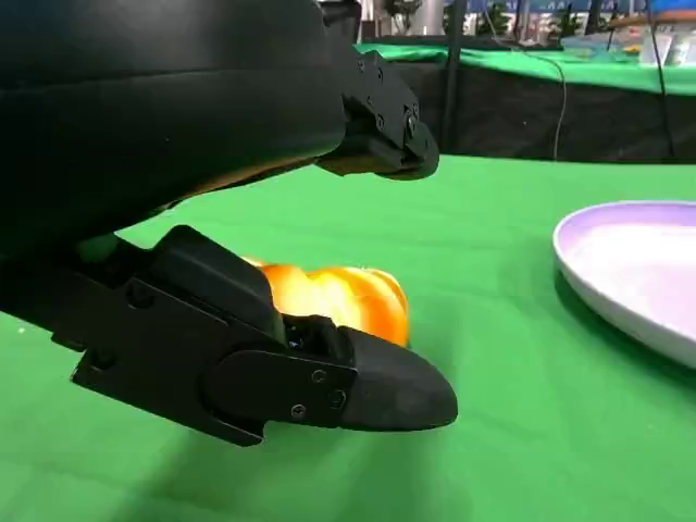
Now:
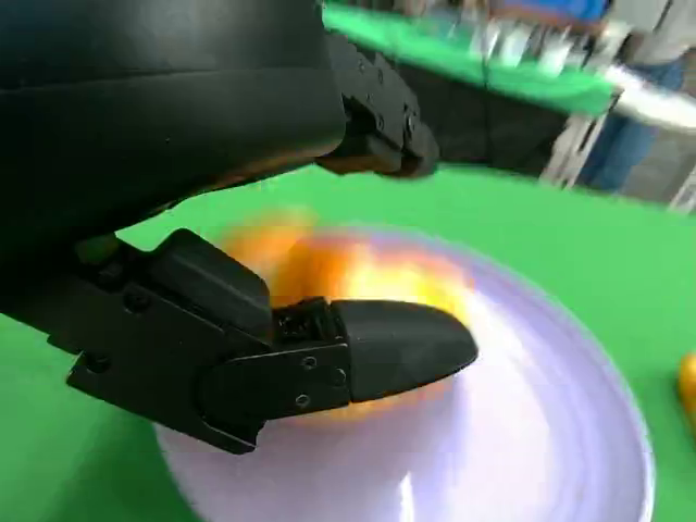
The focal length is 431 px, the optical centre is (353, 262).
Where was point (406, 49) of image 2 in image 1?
[571, 72]
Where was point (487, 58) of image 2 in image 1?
[662, 67]
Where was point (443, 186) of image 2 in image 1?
[668, 178]
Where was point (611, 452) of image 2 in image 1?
out of view
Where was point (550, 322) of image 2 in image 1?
out of view
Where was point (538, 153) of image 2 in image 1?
out of view
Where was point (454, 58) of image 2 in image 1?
[624, 72]
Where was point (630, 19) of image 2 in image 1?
out of view
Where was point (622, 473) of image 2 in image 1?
out of view
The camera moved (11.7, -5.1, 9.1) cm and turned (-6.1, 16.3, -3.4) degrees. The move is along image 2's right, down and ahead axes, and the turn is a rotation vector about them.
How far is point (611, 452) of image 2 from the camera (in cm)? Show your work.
Match in image 1: out of view, so can't triangulate
Depth: about 16.8 cm
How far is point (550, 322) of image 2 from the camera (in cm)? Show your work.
Match in image 1: out of view, so can't triangulate
Depth: about 22.4 cm
